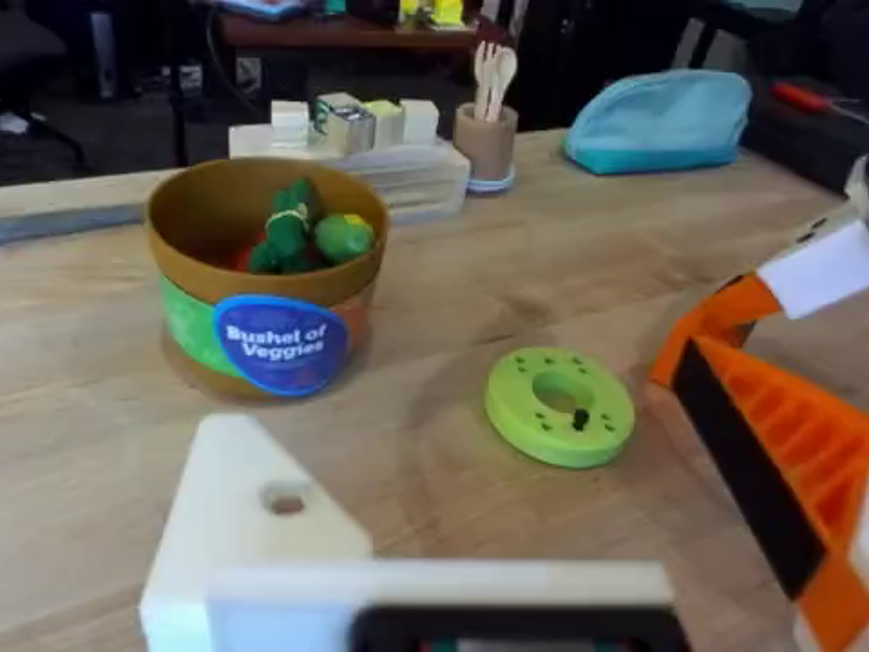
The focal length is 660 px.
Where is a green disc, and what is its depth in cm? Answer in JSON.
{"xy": [560, 408], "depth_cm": 40.9}
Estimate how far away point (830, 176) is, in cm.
73.5
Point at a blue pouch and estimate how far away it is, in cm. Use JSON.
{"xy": [659, 124], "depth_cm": 70.5}
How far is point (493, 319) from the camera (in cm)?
48.3
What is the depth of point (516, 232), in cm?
58.8
